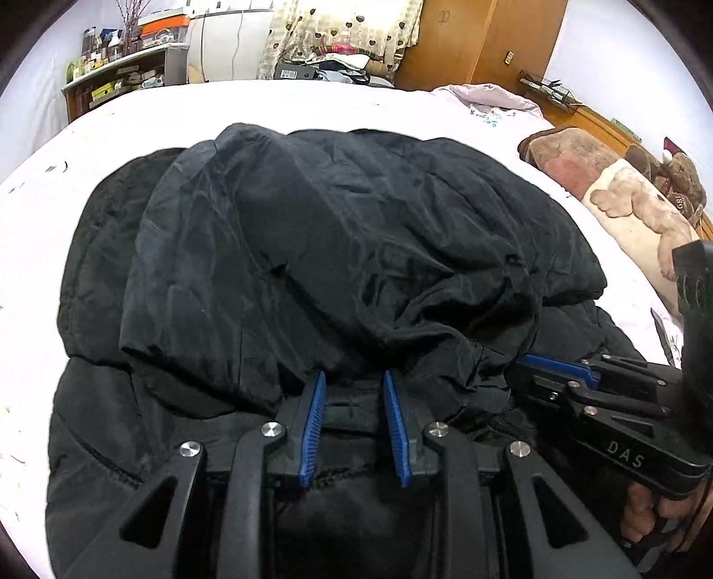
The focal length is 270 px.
Between the point at [337, 92] and the point at [273, 148], the one that lies farther from the camera is the point at [337, 92].
A straight line from the point at [444, 468] to the point at [511, 114] would be 1.310 m long.
Depth-wise, of the point at [184, 299] and the point at [511, 114], the nearer is the point at [184, 299].
From the look of it, the point at [547, 280] is 0.177 m from the camera.
Along the camera's viewing axis, the point at [444, 468] is 0.060 m out.
